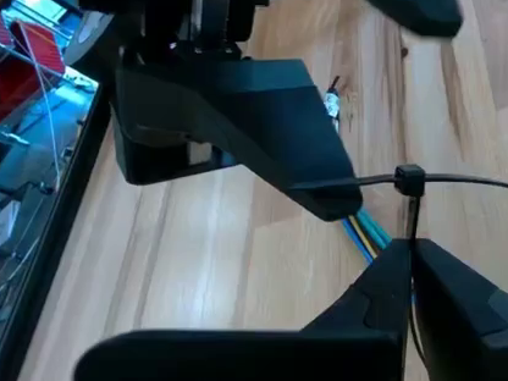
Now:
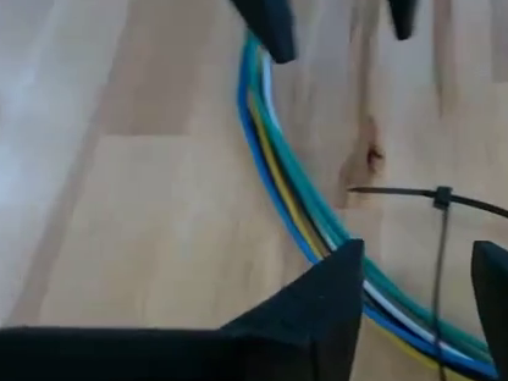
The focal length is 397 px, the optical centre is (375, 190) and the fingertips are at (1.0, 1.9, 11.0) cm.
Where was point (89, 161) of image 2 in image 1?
[251, 247]
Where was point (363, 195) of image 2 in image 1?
[414, 225]
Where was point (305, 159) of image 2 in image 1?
[375, 213]
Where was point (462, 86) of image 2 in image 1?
[472, 121]
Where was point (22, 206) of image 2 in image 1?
[222, 289]
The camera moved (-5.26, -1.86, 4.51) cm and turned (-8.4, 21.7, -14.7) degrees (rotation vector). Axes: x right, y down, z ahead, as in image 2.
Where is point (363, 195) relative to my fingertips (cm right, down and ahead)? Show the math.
In image 1: (414, 225)
Lens distortion: small
Without the rotation = (414, 225) rotated by (8.4, -21.7, 14.7) degrees = (259, 156)
Shift in x = 259 − 363 = -104 px
Pixels from centre = 259 − 375 = -116 px
Depth = (focal length × move right − pixels from centre × move ahead) / shift = (397 × (-5.26) − (-116) × 4.51) / (-104) = (-2088.22 − (-523.16)) / (-104) = -1565.06 / (-104) = 15.0 cm
Right of the camera = (x − centre x) × depth / focal length = (363 − 375) × 15.0 / 397 = -0.5 cm
Down from the camera = (y − centre y) × depth / focal length = (195 − 190) × 15.0 / 397 = 0.2 cm
From the fingertips = (right, down, depth) − fingertips = (-0.5, 0.2, 15.0) − (1.0, 1.9, 11.0) = (-1.5, -1.7, 4.0) cm
Would the fingertips close on that exact spot? no
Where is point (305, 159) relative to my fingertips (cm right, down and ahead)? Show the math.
In image 1: (375, 213)
Lens distortion: small
Without the rotation = (375, 213) rotated by (8.4, -21.7, 14.7) degrees = (220, 133)
Shift in x = 220 − 305 = -85 px
Pixels from centre = 220 − 375 = -155 px
Depth = (focal length × move right − pixels from centre × move ahead) / shift = (397 × (-5.26) − (-155) × 4.51) / (-85) = (-2088.22 − (-699.05)) / (-85) = -1389.17 / (-85) = 16.3 cm
Right of the camera = (x − centre x) × depth / focal length = (305 − 375) × 16.3 / 397 = -2.9 cm
Down from the camera = (y − centre y) × depth / focal length = (159 − 190) × 16.3 / 397 = -1.3 cm
From the fingertips = (right, down, depth) − fingertips = (-2.9, -1.3, 16.3) − (1.0, 1.9, 11.0) = (-3.9, -3.2, 5.3) cm
Would the fingertips close on that exact spot? no
